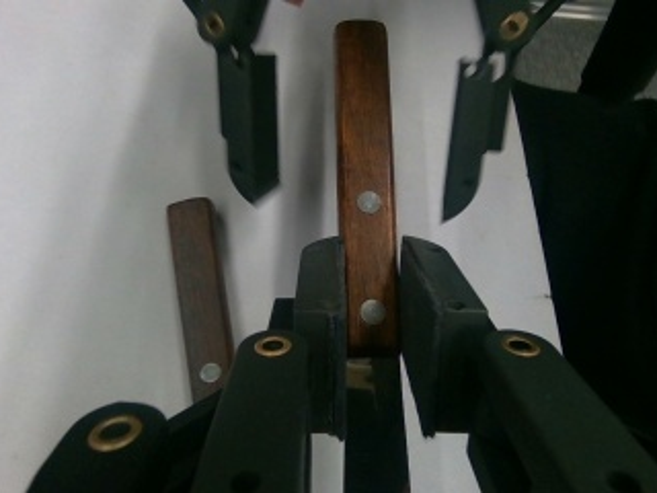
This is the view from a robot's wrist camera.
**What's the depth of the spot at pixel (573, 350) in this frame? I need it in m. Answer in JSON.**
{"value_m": 0.229}

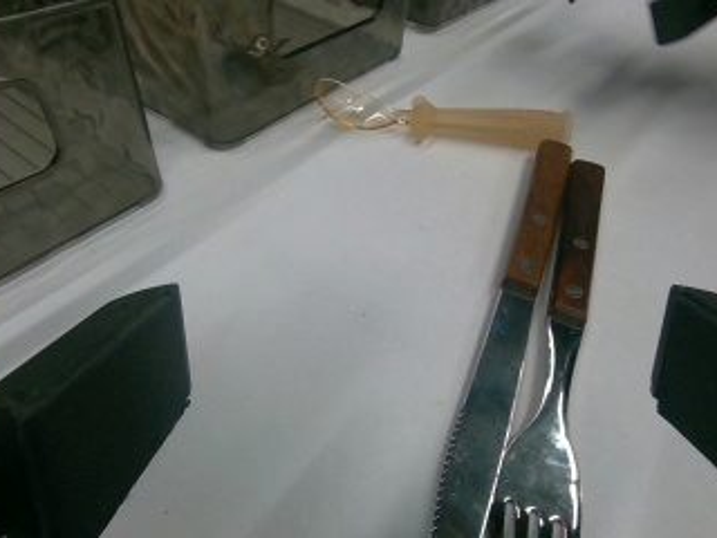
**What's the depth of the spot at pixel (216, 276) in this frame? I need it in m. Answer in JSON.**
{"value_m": 0.176}

